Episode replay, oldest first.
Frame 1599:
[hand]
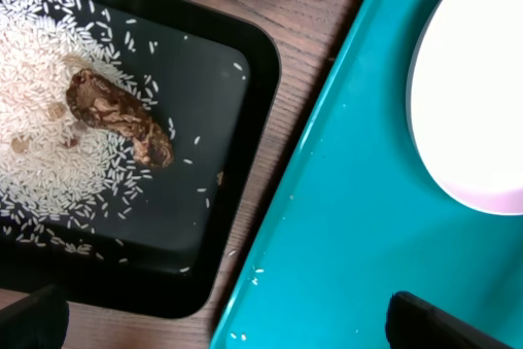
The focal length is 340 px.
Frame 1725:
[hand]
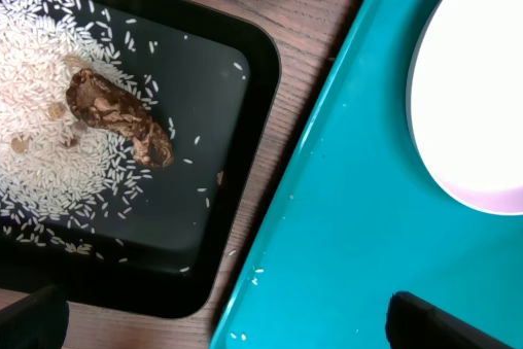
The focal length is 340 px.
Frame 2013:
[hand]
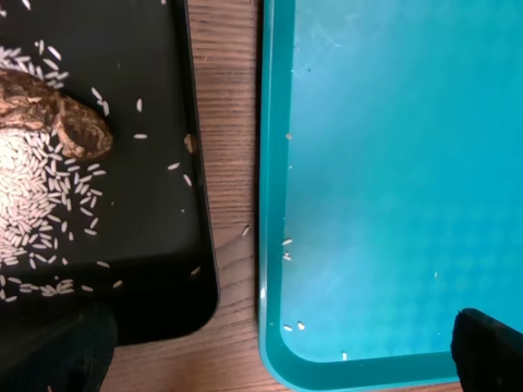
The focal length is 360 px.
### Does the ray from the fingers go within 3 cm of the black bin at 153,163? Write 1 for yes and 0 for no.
0

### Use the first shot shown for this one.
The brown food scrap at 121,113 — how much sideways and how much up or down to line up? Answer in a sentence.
For a straight-on approach to the brown food scrap at 121,113, shift the end effector 6.1 cm left and 2.6 cm up.

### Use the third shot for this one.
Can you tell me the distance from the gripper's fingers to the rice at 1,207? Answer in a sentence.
The Euclidean distance from the gripper fingertips to the rice at 1,207 is 17.0 cm.

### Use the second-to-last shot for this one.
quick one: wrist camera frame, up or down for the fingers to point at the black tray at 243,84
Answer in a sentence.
For the jaws to point directly at the black tray at 243,84, the camera frame direction is up.

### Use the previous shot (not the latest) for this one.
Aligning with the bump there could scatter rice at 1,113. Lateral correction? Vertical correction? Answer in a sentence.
Before approaching the bump there could scatter rice at 1,113, the arm must first move 13.9 cm left and 2.3 cm up.

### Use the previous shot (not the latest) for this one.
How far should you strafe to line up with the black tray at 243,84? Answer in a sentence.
With respect to the gripper tips, the lateral displacement of the black tray at 243,84 is 1.0 cm right.

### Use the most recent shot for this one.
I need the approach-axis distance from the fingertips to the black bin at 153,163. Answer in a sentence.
The forward offset of the black bin at 153,163 from the gripper's fingertips along the gripper's pointing direction is 10.5 cm.

